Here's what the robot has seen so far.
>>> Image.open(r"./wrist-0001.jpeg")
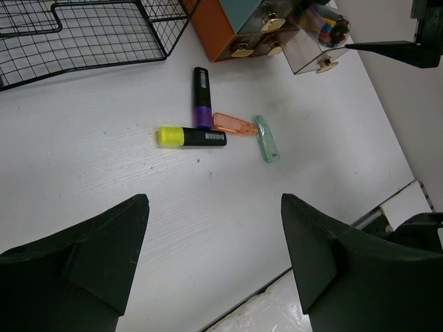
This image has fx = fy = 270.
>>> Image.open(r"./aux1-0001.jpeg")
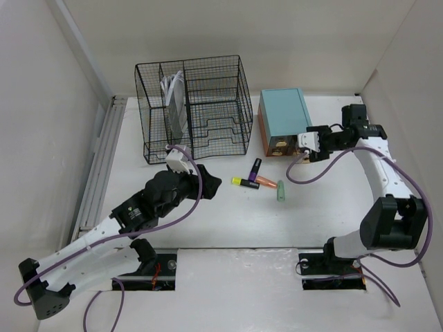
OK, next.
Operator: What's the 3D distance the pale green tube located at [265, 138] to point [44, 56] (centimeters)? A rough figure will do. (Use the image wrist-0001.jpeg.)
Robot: 33 centimeters
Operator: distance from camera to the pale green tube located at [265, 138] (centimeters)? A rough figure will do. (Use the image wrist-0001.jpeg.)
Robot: 46 centimeters
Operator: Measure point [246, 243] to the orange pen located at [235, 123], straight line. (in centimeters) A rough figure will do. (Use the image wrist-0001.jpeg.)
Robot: 18 centimeters
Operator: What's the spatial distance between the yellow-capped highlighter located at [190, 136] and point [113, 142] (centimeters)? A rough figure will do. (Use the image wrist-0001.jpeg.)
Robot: 10 centimeters
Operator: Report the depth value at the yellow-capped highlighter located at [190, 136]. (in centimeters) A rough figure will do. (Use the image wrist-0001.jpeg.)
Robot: 38 centimeters
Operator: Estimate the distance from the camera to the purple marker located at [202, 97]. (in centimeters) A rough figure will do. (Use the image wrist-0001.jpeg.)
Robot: 41 centimeters
